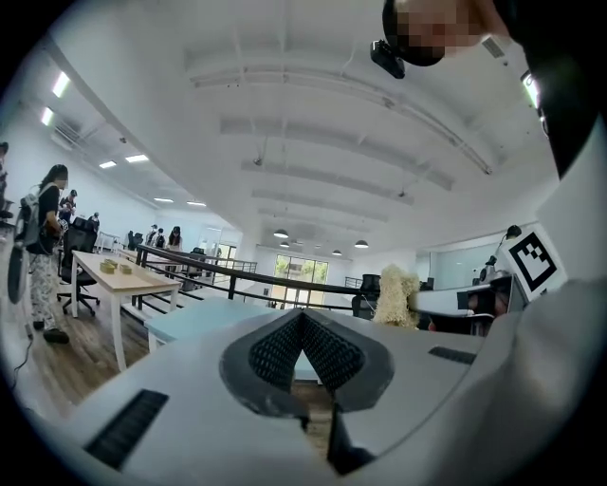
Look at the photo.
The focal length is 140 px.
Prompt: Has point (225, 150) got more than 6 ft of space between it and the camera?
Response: Yes.

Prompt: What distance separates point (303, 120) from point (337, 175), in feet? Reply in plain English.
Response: As the crow flies, point (303, 120) to point (337, 175) is 7 ft.

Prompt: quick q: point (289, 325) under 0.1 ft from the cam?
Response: No.

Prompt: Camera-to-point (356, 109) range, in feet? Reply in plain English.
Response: Point (356, 109) has a depth from the camera of 6 ft.

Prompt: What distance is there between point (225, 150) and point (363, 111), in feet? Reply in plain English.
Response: From point (225, 150) to point (363, 111) it is 11 ft.

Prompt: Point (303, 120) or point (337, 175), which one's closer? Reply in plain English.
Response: Looking at point (337, 175) and point (303, 120), the camera sits closer to point (303, 120).

